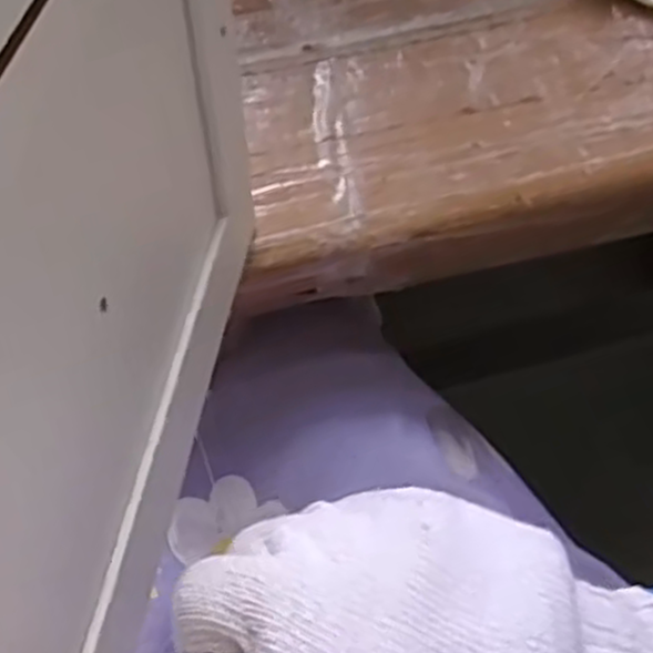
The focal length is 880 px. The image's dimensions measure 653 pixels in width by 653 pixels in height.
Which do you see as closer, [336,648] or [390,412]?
[336,648]

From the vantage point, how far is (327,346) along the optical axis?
503 millimetres

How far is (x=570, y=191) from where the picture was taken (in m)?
0.44

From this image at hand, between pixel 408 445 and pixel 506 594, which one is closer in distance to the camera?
pixel 506 594

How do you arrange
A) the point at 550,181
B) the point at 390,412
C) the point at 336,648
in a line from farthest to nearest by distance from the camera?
the point at 390,412 > the point at 550,181 > the point at 336,648

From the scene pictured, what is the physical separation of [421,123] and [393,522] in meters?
0.27

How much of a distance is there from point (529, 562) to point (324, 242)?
230 mm

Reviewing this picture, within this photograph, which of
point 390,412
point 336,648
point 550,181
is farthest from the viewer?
point 390,412

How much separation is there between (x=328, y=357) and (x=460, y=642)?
1.016ft

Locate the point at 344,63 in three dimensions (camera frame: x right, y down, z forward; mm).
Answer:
(7, -133, 445)

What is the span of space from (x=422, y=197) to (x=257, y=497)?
178mm

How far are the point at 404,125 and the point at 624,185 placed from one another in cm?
11.2

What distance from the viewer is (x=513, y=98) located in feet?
1.49

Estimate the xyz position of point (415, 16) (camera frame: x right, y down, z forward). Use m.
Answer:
(0.044, -0.161, 0.462)

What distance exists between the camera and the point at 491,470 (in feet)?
1.67

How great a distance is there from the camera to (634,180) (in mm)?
454

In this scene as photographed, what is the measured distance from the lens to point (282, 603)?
19.3 centimetres

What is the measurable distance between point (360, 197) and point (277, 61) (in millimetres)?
86

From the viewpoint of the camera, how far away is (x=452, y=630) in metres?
0.19

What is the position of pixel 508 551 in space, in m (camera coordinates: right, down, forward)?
(0.040, 0.051, 0.210)

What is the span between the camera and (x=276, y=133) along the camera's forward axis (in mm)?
427

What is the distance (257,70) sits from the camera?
0.44m

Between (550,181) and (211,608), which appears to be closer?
(211,608)
